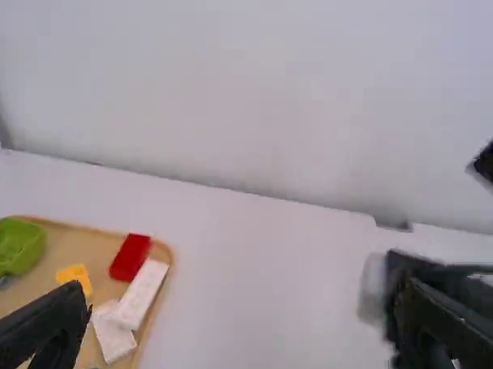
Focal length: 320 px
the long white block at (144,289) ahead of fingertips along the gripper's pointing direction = 8 inches
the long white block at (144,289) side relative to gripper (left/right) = left
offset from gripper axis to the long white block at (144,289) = 5 inches left and 8 inches down
